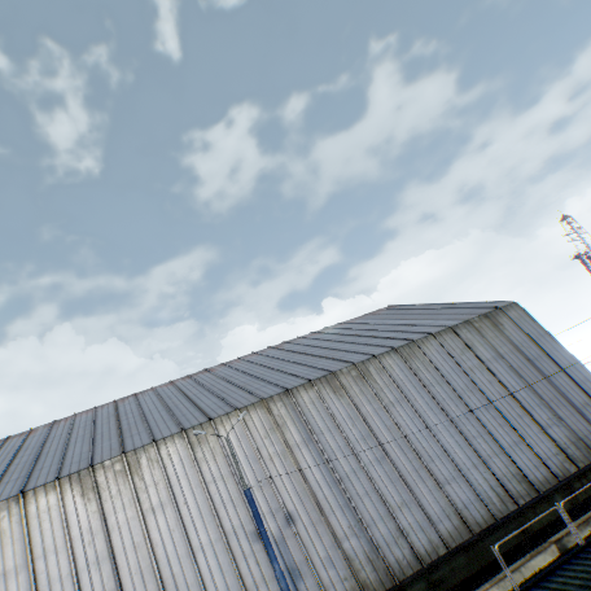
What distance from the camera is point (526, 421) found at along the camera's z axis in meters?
23.0

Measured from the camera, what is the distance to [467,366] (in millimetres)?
24921

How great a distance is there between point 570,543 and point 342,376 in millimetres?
12240

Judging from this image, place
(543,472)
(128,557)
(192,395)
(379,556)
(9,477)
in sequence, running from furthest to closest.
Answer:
(192,395), (543,472), (9,477), (379,556), (128,557)

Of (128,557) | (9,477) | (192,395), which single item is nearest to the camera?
(128,557)

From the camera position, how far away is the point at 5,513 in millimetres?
15467

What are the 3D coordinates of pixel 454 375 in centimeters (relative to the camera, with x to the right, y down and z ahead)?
(893, 478, 2431)

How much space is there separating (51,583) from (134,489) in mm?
4347

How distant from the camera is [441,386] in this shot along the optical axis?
23.6m

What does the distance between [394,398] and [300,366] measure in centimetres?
627

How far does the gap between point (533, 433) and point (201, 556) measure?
1790 centimetres

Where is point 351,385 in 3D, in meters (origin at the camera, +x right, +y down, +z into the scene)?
(2.99, 5.11, 22.65)

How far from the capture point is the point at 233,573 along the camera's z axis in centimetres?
1569

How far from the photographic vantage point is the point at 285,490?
18257 millimetres

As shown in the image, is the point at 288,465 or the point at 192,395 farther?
the point at 192,395

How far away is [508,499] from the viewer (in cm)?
1994

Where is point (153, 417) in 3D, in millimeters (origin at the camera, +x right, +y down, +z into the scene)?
(-8128, 7155, 22504)

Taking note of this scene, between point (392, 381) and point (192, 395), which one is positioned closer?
point (392, 381)

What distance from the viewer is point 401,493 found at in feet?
62.9

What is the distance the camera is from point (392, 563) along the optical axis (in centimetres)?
1709

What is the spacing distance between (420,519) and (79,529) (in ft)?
48.4

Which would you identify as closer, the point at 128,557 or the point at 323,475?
the point at 128,557

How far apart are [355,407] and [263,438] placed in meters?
5.20
